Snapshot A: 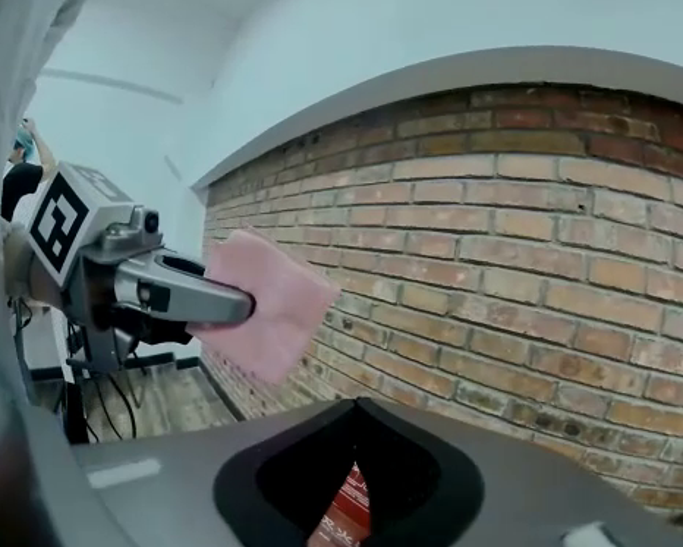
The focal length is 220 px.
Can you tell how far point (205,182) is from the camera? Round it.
138 cm
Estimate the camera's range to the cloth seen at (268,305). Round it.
17 cm
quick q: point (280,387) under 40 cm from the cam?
no
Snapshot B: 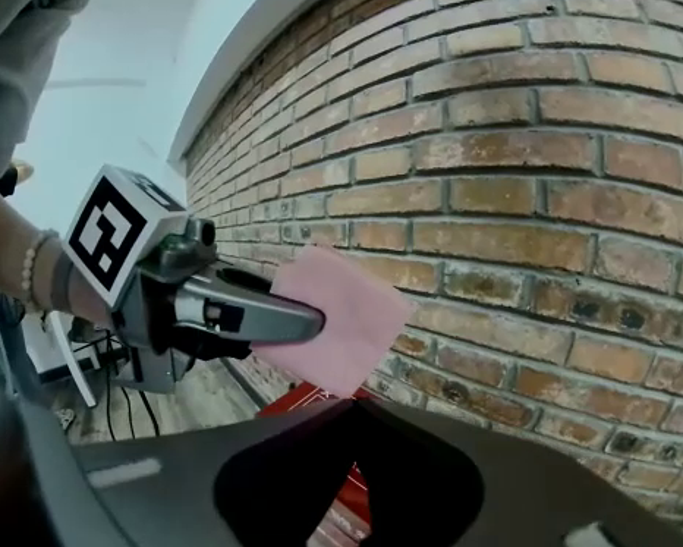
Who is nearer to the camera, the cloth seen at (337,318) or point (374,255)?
the cloth seen at (337,318)
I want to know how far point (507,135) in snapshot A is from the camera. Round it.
35 cm
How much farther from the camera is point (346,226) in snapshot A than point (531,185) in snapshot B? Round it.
42 cm
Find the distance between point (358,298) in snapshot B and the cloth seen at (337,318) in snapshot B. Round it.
2 cm
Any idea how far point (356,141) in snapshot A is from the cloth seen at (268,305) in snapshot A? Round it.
62 cm
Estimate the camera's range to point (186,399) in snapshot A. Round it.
122 cm
